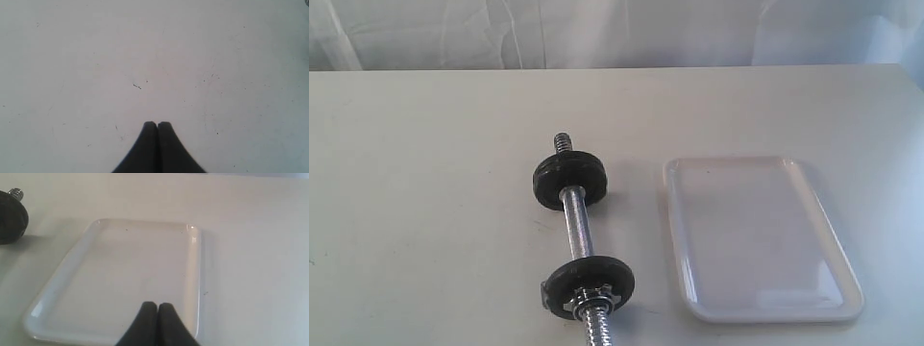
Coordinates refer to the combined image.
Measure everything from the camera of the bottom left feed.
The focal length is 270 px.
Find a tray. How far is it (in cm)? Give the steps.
Pixel: (195, 276)
Opposite edges: (49, 280), (200, 289)
Apparent span = sqrt((200 - 49)^2 + (289 - 280)^2) = 151 px
Real span ≈ 20.6 cm
Depth = focal length * real span / apparent span = 270 * 20.6 / 151 = 36.8 cm
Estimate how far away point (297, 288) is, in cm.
36.1
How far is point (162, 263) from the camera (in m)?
0.41
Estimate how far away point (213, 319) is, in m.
0.32
